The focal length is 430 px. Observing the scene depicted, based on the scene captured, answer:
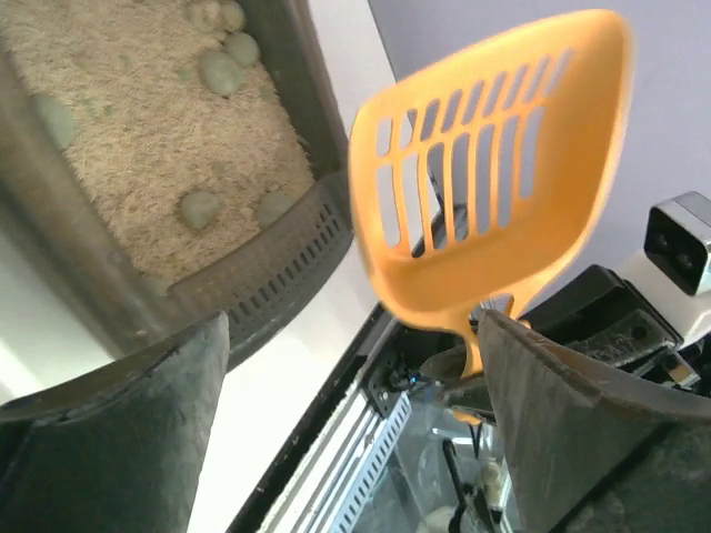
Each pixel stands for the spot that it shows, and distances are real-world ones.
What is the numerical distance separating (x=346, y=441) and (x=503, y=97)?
432mm

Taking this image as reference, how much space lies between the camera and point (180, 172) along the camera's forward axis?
0.329 meters

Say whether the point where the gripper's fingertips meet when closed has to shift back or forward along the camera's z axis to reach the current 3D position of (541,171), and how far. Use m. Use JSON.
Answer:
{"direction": "forward", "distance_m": 0.038}

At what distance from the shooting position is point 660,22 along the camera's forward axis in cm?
51.6

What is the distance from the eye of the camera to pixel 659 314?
0.238 meters

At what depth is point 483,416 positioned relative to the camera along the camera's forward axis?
248mm

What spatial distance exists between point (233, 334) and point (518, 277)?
7.35 inches

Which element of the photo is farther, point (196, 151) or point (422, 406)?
point (422, 406)

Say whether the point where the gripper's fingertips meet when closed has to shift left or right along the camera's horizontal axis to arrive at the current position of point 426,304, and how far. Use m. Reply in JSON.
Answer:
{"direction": "right", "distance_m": 0.031}

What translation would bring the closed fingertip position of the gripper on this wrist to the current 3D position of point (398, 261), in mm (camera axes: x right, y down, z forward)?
(19, -21, 41)

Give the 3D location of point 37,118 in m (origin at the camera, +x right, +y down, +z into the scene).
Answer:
(-0.143, -0.066, 0.190)

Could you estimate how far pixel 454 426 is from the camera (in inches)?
28.08

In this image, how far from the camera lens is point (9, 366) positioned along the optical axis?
178 millimetres

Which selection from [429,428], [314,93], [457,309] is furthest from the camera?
[429,428]

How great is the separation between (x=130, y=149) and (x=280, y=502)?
13.27 inches

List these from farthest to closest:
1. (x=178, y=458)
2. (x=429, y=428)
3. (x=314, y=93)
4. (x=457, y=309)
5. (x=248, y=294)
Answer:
(x=429, y=428) → (x=314, y=93) → (x=248, y=294) → (x=457, y=309) → (x=178, y=458)

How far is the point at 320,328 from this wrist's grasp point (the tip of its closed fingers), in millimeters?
324

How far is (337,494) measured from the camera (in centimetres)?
47.3

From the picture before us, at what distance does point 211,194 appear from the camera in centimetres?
34.3

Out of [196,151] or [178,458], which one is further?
[196,151]

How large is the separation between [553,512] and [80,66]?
0.336m

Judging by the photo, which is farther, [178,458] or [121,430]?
[178,458]

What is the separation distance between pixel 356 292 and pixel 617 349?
1.060 ft

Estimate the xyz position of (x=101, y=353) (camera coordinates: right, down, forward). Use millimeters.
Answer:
(-172, 58, 287)

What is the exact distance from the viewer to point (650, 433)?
0.204 feet

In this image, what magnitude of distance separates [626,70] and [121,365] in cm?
17.3

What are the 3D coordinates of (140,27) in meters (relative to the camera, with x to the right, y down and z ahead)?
(-0.158, -0.174, 0.309)
